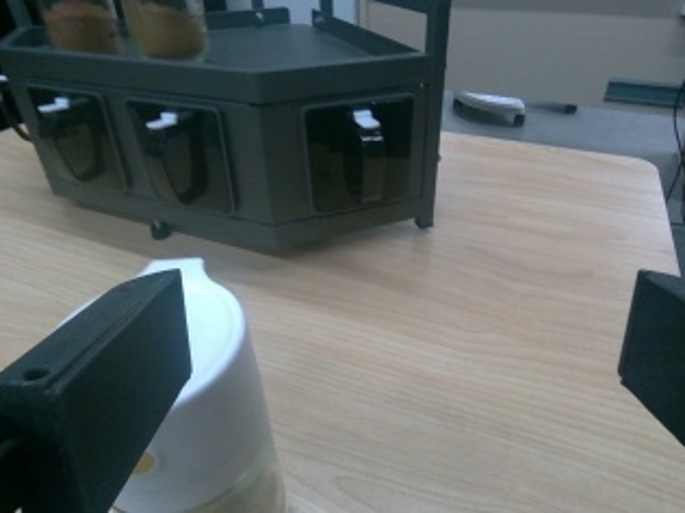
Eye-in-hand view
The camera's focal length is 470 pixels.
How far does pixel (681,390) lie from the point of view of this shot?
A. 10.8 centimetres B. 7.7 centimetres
B. 7.7 centimetres
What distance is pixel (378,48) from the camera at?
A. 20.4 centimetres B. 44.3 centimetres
B. 44.3 centimetres
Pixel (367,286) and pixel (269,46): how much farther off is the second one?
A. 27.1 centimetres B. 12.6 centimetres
B. 12.6 centimetres
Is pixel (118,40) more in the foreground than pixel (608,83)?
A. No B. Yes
B. Yes
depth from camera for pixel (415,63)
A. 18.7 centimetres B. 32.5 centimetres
B. 32.5 centimetres
